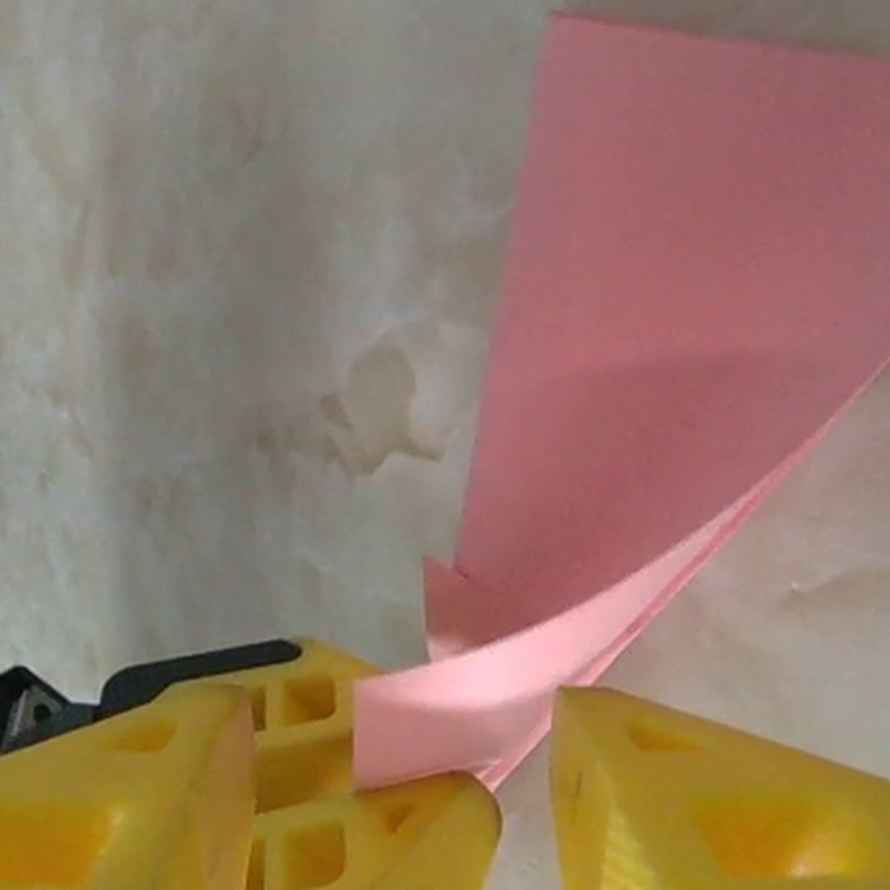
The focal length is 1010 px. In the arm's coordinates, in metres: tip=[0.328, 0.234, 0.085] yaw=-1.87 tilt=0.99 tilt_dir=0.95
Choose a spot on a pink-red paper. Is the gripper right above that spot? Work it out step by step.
Pink-red paper: pixel (747, 216)
Spot straight below the gripper: (855, 561)
Offset right in the picture ≈ -0.018 m
Offset up in the picture ≈ 0.046 m
Picture right, in the arm's axes = (cos(yaw), sin(yaw)) = (cos(-1.87), sin(-1.87)) = (-0.295, -0.956)
Picture up, in the arm's axes = (-sin(yaw), cos(yaw)) = (0.956, -0.295)
Move = offset right * picture right + offset up * picture up = -0.018 * (-0.295, -0.956) + 0.046 * (0.956, -0.295) = (0.049, 0.004) m
New position = tip + move = (0.328, 0.234) + (0.049, 0.004) = (0.377, 0.238) m
Length of the move = sqrt(0.049^2 + 0.004^2) = 0.049 m
Lined up (within 0.02 m)? 0.049 >= 0.02, so no
